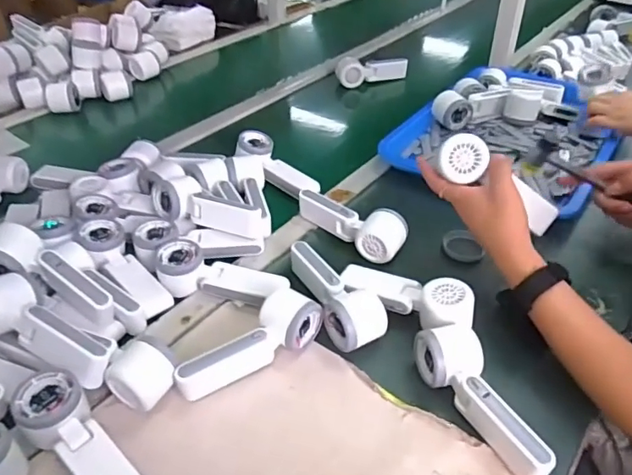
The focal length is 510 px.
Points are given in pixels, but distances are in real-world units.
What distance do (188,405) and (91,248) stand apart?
0.267 metres

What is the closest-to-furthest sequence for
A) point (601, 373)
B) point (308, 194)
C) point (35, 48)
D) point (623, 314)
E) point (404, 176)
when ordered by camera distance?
1. point (601, 373)
2. point (623, 314)
3. point (308, 194)
4. point (404, 176)
5. point (35, 48)

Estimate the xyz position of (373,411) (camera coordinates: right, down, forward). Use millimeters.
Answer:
(58, 178, 520)

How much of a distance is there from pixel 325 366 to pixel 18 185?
619mm

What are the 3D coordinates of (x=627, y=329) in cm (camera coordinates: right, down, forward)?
(37.0, 10.9, 60.4)

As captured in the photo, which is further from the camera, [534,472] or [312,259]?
[312,259]

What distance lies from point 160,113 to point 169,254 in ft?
2.476

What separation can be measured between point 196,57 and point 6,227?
91.1 centimetres

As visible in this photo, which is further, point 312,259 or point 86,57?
point 86,57

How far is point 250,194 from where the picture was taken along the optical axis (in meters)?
0.755

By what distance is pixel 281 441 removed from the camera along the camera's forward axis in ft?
1.616

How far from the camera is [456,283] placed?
578 millimetres

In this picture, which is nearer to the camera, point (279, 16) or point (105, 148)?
point (105, 148)

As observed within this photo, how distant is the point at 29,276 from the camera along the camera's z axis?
58.1 cm

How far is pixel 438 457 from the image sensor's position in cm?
47.9

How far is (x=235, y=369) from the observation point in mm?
540

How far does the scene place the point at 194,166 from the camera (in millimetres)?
804

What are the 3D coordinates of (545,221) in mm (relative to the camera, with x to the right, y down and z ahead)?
(279, -19, 620)

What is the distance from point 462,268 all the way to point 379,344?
0.219m

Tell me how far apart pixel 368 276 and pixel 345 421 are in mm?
180

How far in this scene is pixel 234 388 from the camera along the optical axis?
0.541 m

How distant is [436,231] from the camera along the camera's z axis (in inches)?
29.90

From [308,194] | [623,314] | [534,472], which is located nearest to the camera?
[534,472]
